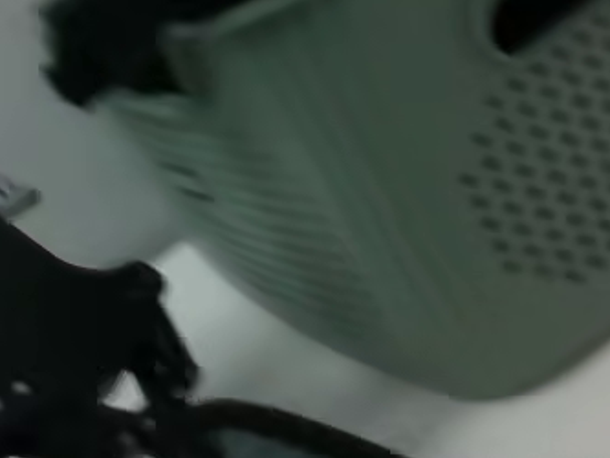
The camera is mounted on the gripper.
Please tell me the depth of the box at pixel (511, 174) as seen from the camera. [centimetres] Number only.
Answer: 52.1
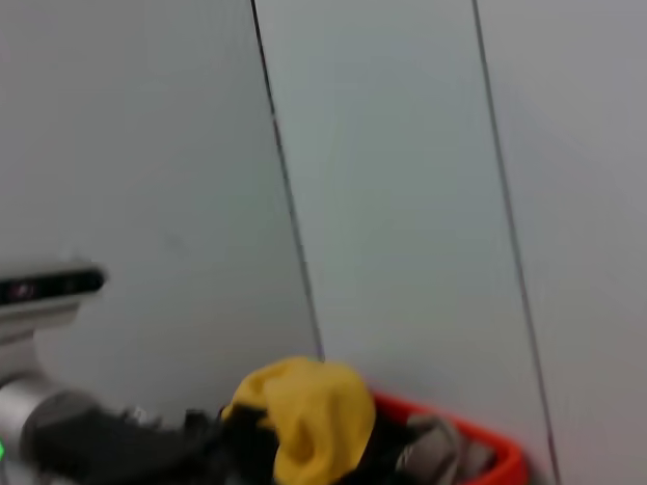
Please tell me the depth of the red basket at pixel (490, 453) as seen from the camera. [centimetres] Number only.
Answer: 50.6
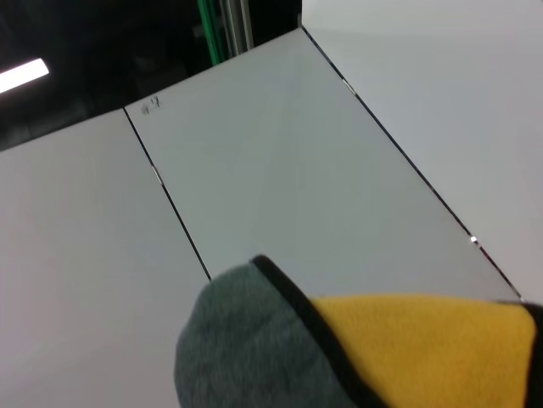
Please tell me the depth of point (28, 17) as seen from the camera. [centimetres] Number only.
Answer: 208.9
